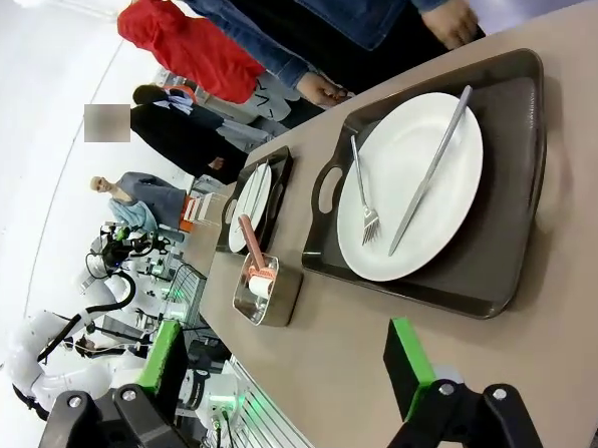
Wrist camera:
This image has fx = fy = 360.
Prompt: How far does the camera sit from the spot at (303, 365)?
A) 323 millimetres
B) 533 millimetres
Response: B

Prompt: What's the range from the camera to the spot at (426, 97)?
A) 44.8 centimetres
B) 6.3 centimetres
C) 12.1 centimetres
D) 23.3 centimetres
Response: A

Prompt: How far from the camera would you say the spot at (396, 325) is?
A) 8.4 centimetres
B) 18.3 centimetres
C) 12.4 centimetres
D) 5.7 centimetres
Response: C

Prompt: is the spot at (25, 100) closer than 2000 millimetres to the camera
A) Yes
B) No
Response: B

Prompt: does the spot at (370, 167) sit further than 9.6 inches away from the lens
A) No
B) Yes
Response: B

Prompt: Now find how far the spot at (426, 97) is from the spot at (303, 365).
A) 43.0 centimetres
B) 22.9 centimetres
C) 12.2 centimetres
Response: A

